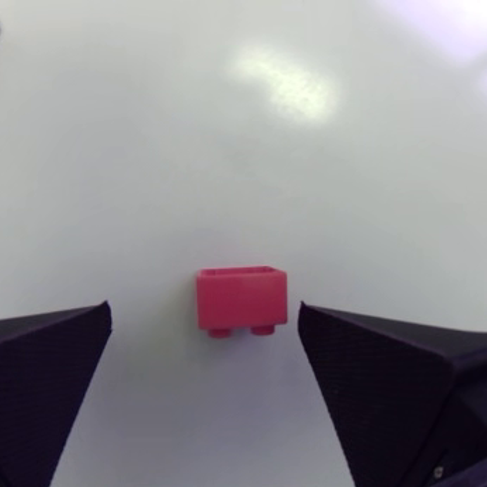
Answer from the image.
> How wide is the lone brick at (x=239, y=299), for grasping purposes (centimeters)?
2 centimeters
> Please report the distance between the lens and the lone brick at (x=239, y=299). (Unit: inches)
4 inches
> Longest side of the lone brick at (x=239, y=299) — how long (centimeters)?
3 centimeters
